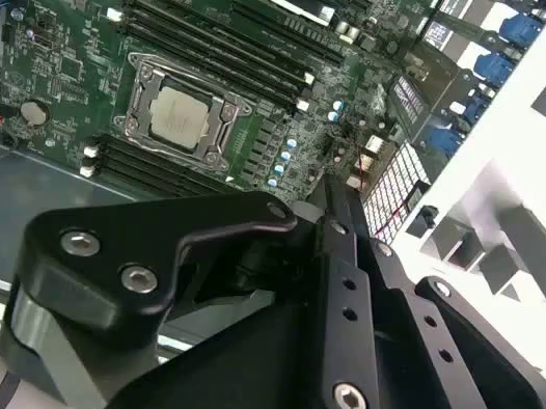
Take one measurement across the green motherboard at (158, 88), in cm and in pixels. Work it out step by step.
True size ≈ 31.3 cm
Endpoints: (3, 88), (388, 88)
Apparent size = 388 − 3 = 385 px
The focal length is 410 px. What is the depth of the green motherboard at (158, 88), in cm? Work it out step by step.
Distance from the camera = focal length × true size ÷ apparent size = 410 × 31.3 ÷ 385 = 33.3 cm
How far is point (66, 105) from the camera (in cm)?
33.9
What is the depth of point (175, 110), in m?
0.331
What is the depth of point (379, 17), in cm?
29.7
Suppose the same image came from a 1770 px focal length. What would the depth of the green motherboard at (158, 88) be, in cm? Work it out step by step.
Distance from the camera = focal length × true size ÷ apparent size = 1770 × 31.3 ÷ 385 = 143.9 cm
